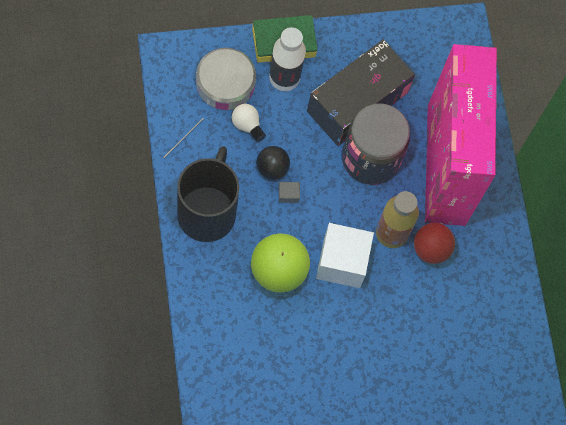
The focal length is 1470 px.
The camera depth at the box at x=359, y=89 is 6.7 ft.
Measured point to point, the ball at x=434, y=243 and the jar at x=376, y=144 are 0.5 ft apart.
From the lens, the jar at x=376, y=144 is about 6.5 ft away.
The z-distance from the camera to the block at x=289, y=192 is 6.7 ft.
